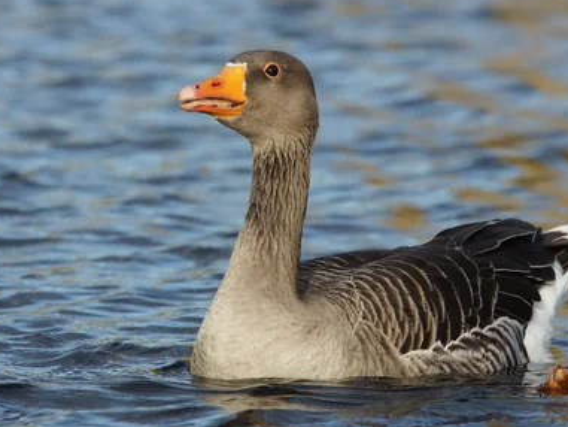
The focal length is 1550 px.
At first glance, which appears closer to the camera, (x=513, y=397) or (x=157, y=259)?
(x=513, y=397)

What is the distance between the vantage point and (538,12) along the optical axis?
24131 mm

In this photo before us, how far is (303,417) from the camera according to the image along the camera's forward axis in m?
9.60

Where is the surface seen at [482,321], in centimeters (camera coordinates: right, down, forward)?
(140, 77, 1096)

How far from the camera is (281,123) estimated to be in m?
10.4

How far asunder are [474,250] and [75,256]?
13.2ft

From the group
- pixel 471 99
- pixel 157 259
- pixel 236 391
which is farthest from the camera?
pixel 471 99

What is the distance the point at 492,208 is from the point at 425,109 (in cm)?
410

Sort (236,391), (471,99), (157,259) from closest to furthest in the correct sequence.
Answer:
1. (236,391)
2. (157,259)
3. (471,99)

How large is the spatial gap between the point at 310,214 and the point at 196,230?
1258 mm

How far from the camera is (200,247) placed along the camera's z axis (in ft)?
46.9

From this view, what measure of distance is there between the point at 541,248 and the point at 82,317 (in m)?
3.62

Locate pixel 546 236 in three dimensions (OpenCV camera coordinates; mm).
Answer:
(2063, 182, 12158)

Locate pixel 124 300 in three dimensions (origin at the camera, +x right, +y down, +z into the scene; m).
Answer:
(-1.31, 0.72, 12.69)

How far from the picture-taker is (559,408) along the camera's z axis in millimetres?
9982

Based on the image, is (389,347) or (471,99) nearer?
(389,347)

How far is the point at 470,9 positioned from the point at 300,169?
14.4 metres

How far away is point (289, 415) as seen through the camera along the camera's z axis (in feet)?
31.5

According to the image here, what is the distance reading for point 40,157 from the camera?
16996 mm

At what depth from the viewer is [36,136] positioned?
17870mm

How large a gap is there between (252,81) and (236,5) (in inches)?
562

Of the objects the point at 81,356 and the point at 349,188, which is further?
the point at 349,188

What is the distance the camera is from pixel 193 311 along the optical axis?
12518 millimetres
